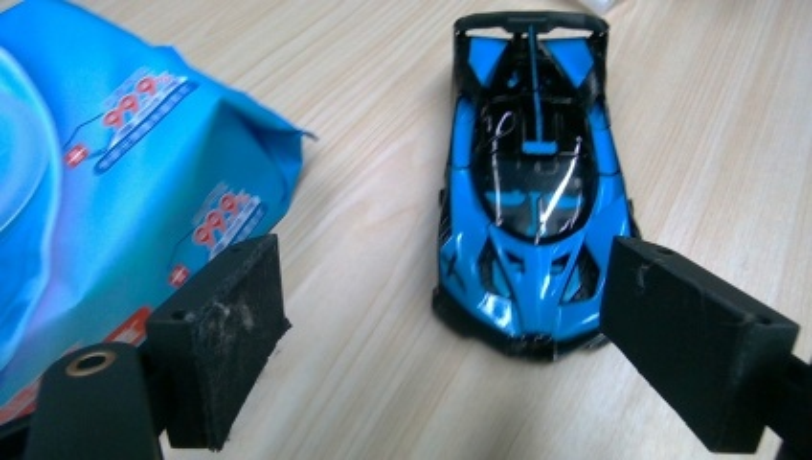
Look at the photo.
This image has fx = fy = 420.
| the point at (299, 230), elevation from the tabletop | 0 inches |
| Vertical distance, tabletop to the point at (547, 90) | 1 inch |
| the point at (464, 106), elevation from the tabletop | 1 inch |
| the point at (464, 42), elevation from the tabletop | 1 inch |
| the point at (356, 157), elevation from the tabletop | 0 inches |
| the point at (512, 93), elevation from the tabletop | 1 inch |
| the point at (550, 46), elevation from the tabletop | 1 inch |
